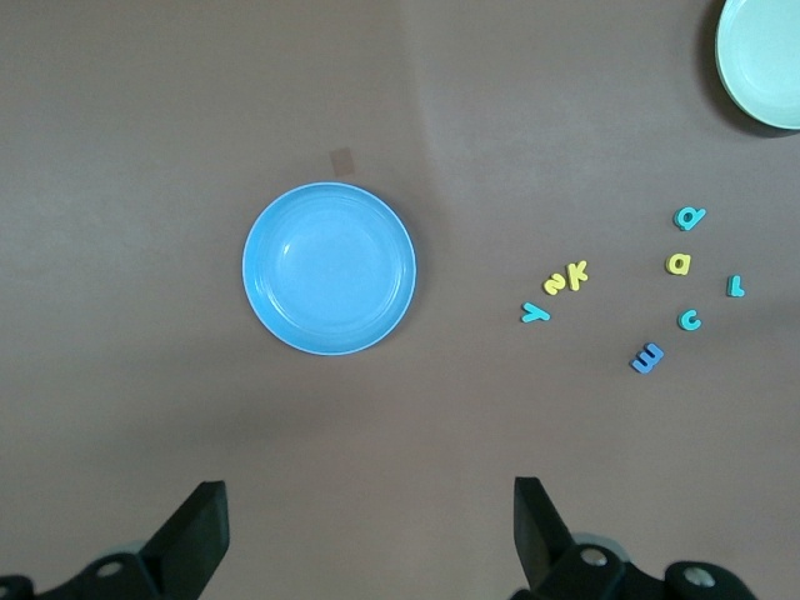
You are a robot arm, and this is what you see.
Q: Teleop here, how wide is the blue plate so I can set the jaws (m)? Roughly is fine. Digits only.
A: 0.20
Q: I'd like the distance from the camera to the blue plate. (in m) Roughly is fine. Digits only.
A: 0.57
